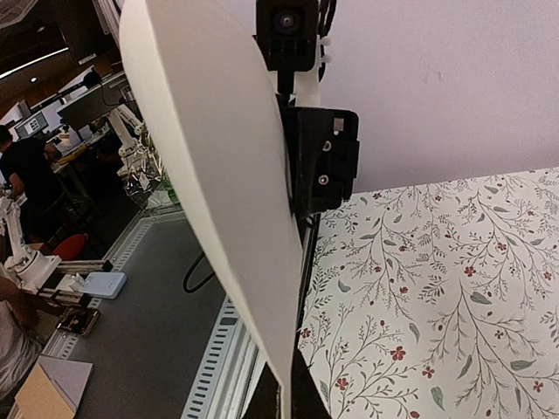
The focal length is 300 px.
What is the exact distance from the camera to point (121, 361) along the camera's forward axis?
0.419 meters

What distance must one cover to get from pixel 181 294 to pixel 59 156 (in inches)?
119.88

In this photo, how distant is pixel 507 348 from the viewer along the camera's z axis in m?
0.257

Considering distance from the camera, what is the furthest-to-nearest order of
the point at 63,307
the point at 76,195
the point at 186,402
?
the point at 76,195
the point at 63,307
the point at 186,402

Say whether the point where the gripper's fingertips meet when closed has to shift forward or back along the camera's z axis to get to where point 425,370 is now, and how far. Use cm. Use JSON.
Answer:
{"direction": "forward", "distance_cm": 19.0}

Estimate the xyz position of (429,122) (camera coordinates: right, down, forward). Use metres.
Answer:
(0.295, -0.168, 0.526)

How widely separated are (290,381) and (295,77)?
0.547ft

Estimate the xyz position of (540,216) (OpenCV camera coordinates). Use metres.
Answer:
(0.448, 0.015, 0.378)

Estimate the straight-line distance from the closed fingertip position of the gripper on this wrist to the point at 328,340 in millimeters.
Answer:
303

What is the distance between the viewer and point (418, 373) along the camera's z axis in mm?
285

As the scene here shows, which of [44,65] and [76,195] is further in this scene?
[44,65]

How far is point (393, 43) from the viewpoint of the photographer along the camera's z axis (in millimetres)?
455

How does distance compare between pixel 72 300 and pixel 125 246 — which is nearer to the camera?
pixel 72 300

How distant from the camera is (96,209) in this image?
297.6 centimetres

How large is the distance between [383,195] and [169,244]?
1.604 ft

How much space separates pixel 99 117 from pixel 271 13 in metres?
0.869

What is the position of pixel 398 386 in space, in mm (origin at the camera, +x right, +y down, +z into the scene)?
(136, 206, 281)

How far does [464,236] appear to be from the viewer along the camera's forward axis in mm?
416

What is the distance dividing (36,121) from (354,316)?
3646 mm

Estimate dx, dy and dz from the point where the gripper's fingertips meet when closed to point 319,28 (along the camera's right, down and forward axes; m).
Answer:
(0.022, -0.158, 0.061)

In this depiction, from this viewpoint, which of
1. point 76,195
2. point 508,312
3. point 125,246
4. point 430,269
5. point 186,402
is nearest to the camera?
point 508,312

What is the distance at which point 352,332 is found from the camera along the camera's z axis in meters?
0.362

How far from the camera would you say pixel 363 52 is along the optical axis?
478 mm

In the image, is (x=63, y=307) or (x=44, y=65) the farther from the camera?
(x=44, y=65)

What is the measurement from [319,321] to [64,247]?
1.892m

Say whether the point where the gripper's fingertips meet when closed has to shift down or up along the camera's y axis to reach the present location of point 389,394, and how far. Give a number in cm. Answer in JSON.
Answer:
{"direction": "down", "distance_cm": 16.0}

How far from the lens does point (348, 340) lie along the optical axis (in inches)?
13.89
